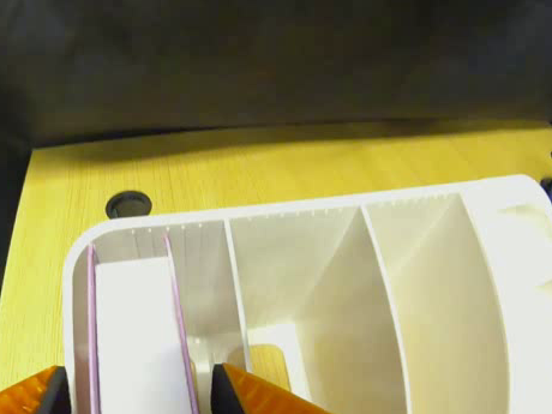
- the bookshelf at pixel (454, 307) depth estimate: 25 centimetres
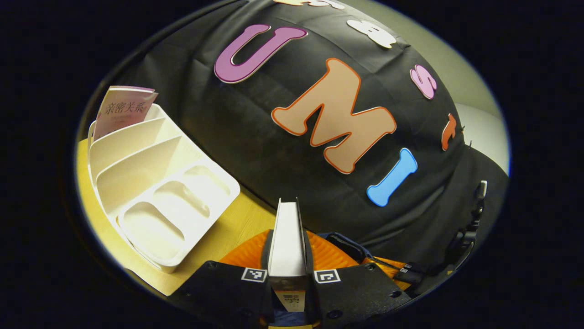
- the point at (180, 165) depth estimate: 25 centimetres
